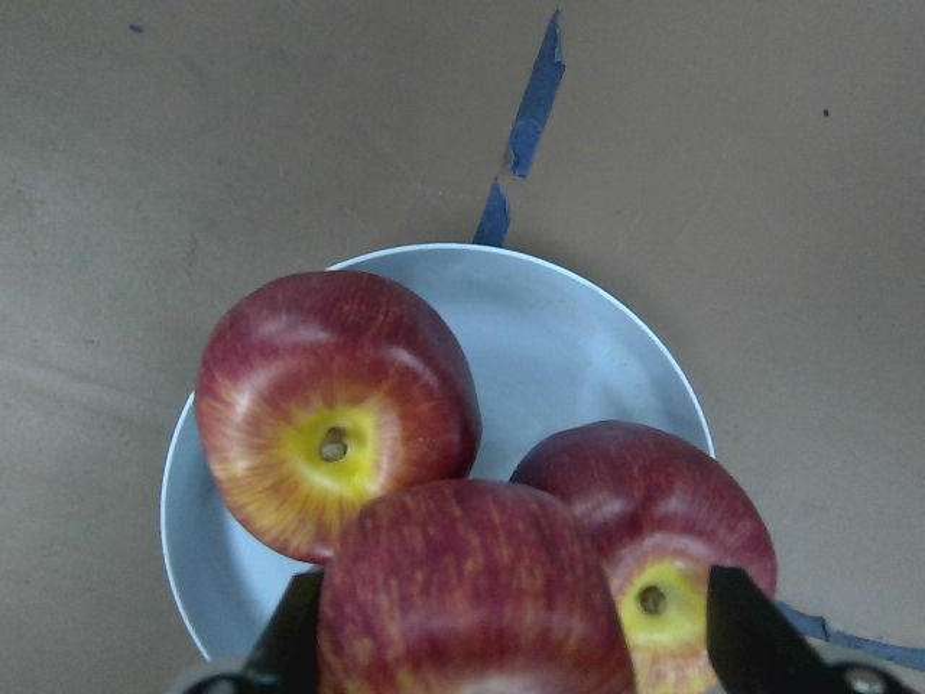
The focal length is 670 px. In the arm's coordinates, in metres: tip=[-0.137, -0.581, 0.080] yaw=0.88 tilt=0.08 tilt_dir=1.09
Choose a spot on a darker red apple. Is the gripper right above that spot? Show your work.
Darker red apple: pixel (467, 584)
Spot straight below the gripper: (484, 491)
Offset right in the picture ~ -0.014 m
Offset up in the picture ~ 0.021 m, ignoring height (the point only appears below the landing spot because of the viewpoint)
Picture right, in the arm's axes = (cos(yaw), sin(yaw)) = (cos(0.88), sin(0.88)) = (0.637, 0.771)
Picture up, in the arm's axes = (-sin(yaw), cos(yaw)) = (-0.771, 0.637)
Move = offset right * picture right + offset up * picture up = -0.014 * (0.637, 0.771) + 0.021 * (-0.771, 0.637) = (-0.025, 0.003) m
New position = tip + move = (-0.137, -0.581) + (-0.025, 0.003) = (-0.162, -0.578) m
Length of the move = sqrt((-0.025)**2 + 0.003**2) = 0.025 m
Lined up (within 0.02 m)? 0.025 >= 0.02, so no
